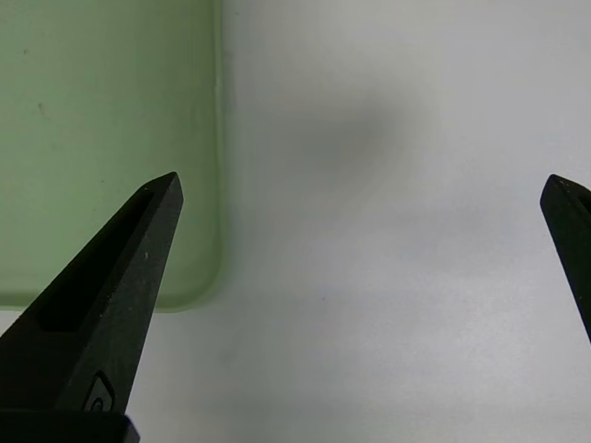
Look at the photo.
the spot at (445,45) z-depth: 24.8 centimetres
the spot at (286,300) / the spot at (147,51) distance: 16.0 centimetres
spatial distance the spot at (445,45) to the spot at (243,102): 11.4 centimetres
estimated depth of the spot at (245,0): 25.9 centimetres
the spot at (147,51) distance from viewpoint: 26.5 centimetres
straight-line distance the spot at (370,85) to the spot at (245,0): 8.4 centimetres
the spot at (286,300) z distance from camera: 26.6 centimetres
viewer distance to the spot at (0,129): 27.8 centimetres
